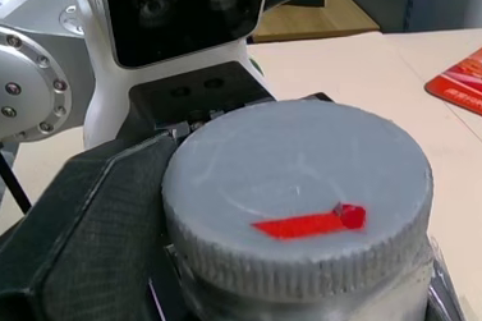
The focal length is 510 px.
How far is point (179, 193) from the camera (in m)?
0.08
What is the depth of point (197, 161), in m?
0.09
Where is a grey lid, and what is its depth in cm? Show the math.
Location: (270, 161)
Opposite edges: (164, 200), (431, 200)
Size in pixels = 431 - 164 = 267 px
True size ≈ 4.4 cm
Depth = focal length · true size / size in pixels = 510 · 4.4 / 267 = 8.4 cm
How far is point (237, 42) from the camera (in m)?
0.15
